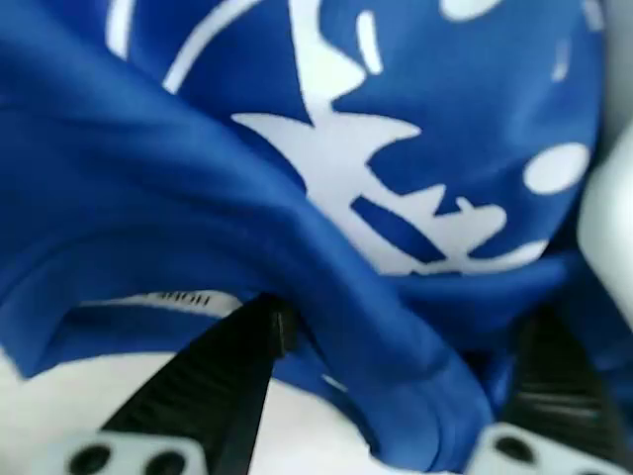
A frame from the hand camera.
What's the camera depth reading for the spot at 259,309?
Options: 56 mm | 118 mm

118 mm

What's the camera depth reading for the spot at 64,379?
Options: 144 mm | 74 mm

144 mm

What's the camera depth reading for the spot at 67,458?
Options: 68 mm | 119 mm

68 mm

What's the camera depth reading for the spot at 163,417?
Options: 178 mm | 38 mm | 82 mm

82 mm

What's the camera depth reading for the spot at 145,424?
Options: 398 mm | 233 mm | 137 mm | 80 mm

80 mm

